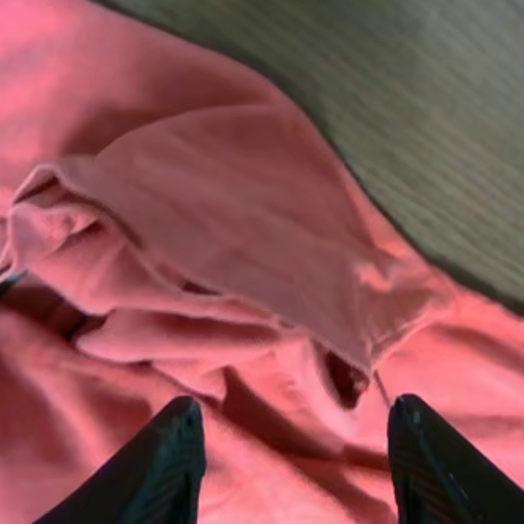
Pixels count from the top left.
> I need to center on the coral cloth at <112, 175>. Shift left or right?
left
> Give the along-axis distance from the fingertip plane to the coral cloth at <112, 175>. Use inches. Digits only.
3.5
